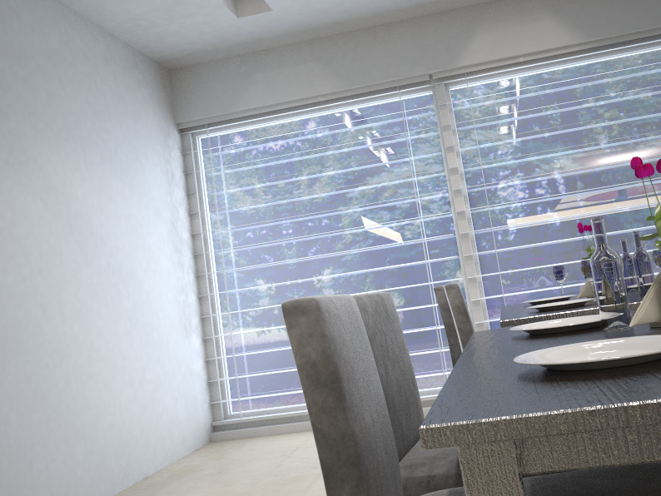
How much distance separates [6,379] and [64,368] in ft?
1.32

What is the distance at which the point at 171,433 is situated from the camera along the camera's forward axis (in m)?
4.34

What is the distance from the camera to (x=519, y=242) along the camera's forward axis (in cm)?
462

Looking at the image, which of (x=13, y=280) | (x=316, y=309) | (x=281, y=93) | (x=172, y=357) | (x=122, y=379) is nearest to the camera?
(x=316, y=309)

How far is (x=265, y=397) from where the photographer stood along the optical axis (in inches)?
195

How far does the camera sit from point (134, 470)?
3893mm

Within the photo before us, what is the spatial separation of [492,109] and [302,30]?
52.2 inches

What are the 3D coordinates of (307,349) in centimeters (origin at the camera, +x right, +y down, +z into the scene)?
(-2, 11, 80)

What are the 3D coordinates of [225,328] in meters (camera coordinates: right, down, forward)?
(-0.71, 0.54, 5.04)

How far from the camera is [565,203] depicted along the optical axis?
4.56 m

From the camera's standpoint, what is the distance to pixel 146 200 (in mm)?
4434

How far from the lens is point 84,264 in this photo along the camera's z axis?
12.1 ft

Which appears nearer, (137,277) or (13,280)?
(13,280)

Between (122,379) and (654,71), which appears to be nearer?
(122,379)

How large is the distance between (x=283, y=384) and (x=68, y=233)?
190 cm

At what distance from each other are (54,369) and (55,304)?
0.95 feet

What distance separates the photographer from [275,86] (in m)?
4.86

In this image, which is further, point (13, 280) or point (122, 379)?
point (122, 379)

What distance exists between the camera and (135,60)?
179 inches

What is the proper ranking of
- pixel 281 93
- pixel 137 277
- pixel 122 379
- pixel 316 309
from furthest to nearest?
pixel 281 93
pixel 137 277
pixel 122 379
pixel 316 309

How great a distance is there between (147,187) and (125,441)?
149 cm

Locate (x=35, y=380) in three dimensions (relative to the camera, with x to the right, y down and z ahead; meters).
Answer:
(-1.25, 0.56, 3.21)

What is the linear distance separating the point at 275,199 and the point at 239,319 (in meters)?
0.84
